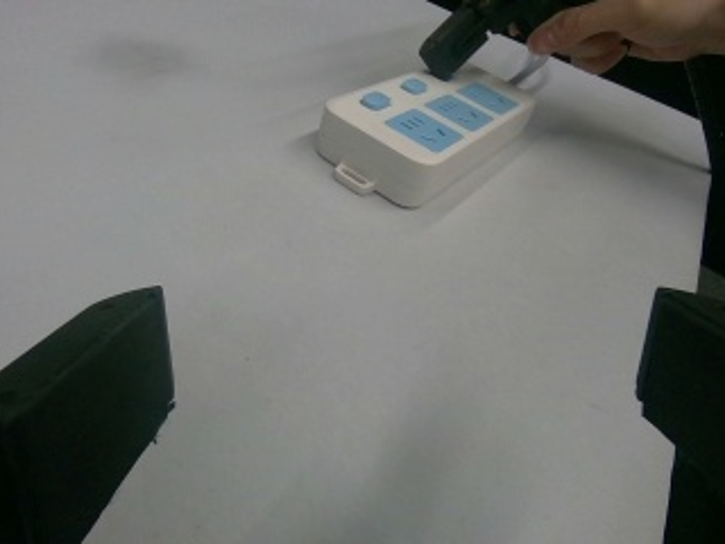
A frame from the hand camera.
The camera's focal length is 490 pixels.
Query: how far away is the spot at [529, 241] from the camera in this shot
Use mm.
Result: 267 millimeters
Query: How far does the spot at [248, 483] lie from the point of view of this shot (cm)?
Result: 14.1 centimeters
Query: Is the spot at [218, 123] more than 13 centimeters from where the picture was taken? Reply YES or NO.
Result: YES
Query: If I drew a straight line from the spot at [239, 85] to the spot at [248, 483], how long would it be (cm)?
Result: 25.0 centimeters
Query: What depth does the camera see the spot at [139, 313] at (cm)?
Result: 7.8 centimeters
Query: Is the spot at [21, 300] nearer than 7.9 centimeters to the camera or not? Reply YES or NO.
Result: NO
